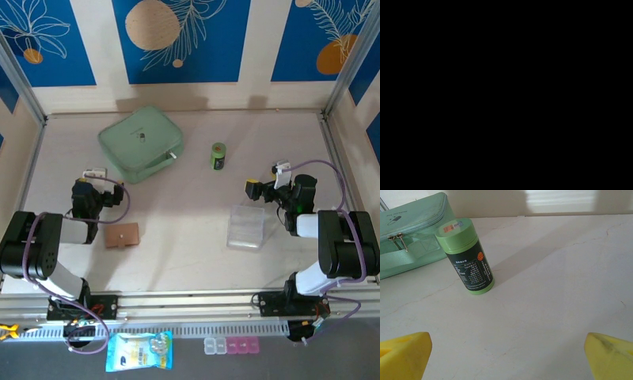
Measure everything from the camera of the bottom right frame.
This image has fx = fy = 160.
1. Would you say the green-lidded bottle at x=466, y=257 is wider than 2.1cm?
Yes
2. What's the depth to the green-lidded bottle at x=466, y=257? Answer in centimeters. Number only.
20.4
